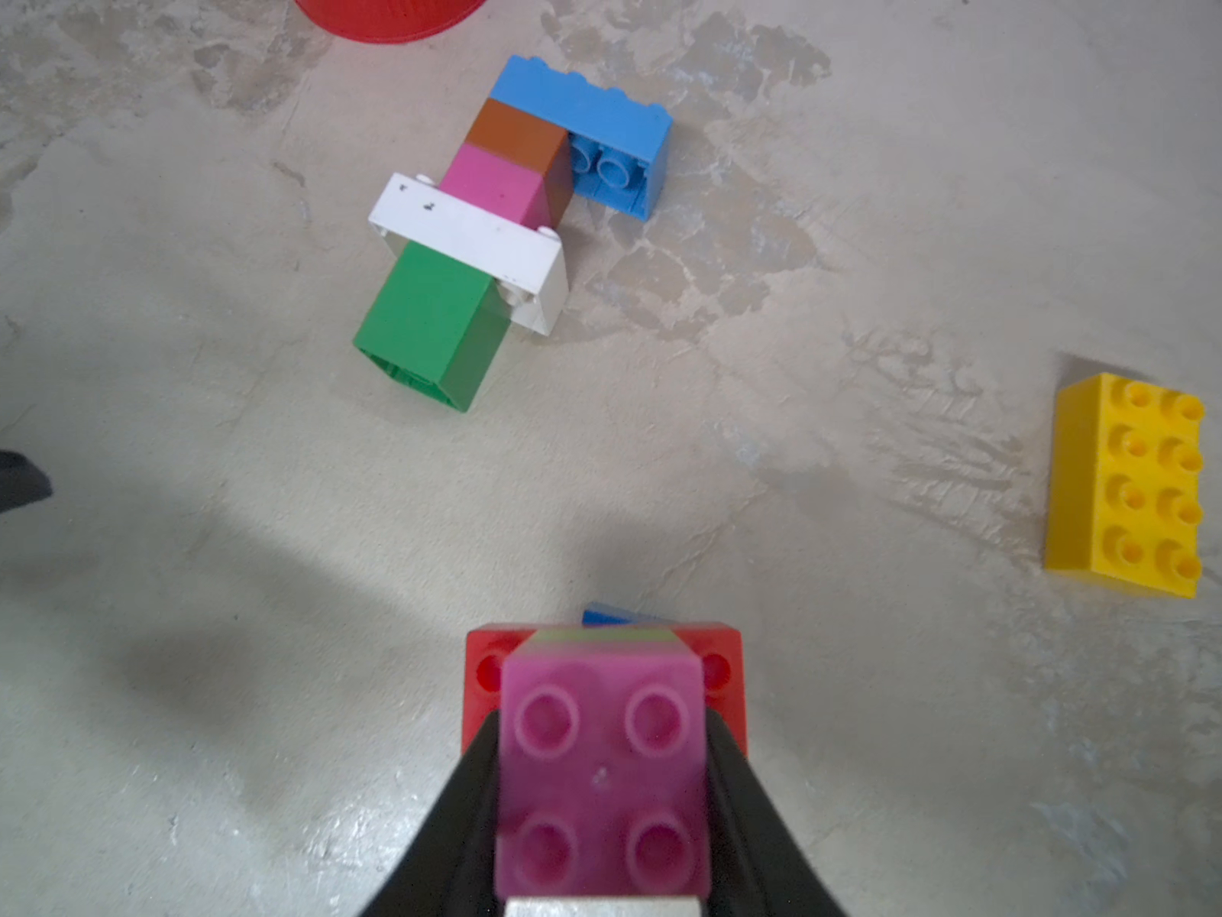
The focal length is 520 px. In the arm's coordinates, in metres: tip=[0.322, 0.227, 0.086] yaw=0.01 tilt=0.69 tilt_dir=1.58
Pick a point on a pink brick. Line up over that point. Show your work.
Pink brick: pixel (602, 801)
Where the gripper would land: (608, 748)
Offset right in the image: about -0.001 m
Offset up in the image: about -0.001 m
Image right, in the arm's axes = (cos(yaw), sin(yaw)) = (cos(0.01), sin(0.01)) = (1.000, 0.010)
Image up, in the arm's axes = (-sin(yaw), cos(yaw)) = (-0.010, 1.000)
Move = offset right * image right + offset up * image up = -0.001 * (1.000, 0.010) + (-0.001) * (-0.010, 1.000) = (-0.001, -0.001) m
New position = tip + move = (0.322, 0.227) + (-0.001, -0.001) = (0.321, 0.226) m
Distance to move = sqrt((-0.001)^2 + (-0.001)^2) = 0.001 m
Lined up before the move (within 0.02 m)? 0.001 < 0.02, so yes
